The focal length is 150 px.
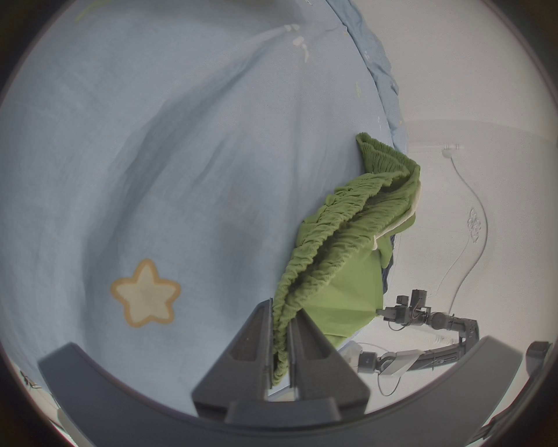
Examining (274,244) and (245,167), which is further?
(274,244)

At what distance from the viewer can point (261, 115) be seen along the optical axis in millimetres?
94

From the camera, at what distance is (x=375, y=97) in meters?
0.356

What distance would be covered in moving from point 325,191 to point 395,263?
3.151ft

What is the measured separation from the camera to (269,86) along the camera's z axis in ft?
0.299

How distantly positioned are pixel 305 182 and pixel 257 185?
0.170 ft

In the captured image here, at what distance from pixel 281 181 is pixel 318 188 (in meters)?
0.053

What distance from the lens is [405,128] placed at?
23.18 inches

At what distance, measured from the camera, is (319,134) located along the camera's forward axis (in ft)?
0.462

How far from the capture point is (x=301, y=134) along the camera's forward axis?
12.2 cm

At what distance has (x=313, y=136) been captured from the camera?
13.4 centimetres

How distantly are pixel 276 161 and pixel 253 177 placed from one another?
2.4 centimetres

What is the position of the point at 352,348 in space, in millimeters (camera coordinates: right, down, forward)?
(275, 468, 428)

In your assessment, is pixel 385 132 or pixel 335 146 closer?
pixel 335 146

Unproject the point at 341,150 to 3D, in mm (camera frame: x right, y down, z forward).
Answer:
(83, -96, 179)

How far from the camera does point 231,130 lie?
0.081m

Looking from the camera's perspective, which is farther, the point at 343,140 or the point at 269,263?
the point at 343,140

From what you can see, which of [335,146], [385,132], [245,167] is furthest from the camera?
[385,132]

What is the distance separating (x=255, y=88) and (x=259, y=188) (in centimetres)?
7.5

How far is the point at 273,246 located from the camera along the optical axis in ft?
0.374

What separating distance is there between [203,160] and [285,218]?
0.072 metres

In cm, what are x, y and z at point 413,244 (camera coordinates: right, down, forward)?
(84.0, 13.2, 74.7)

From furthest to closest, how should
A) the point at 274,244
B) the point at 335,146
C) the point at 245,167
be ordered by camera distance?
the point at 335,146 → the point at 274,244 → the point at 245,167
